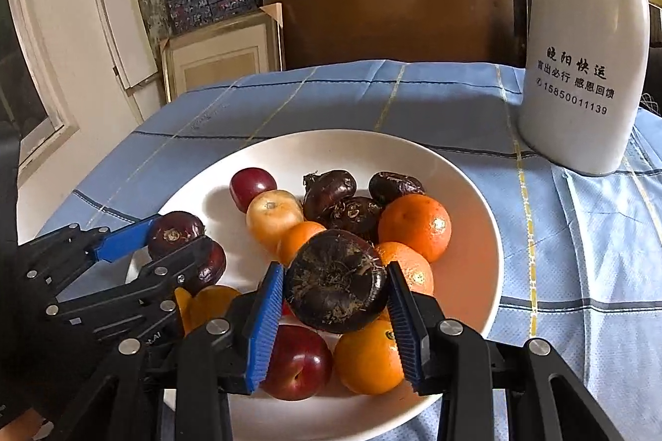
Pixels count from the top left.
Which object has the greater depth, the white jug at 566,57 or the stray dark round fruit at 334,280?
The white jug.
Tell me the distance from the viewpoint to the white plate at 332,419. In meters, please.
About 0.117 meters.
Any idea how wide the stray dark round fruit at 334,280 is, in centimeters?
About 3.9 centimeters.
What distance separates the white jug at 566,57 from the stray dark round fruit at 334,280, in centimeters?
About 26.3 centimeters.
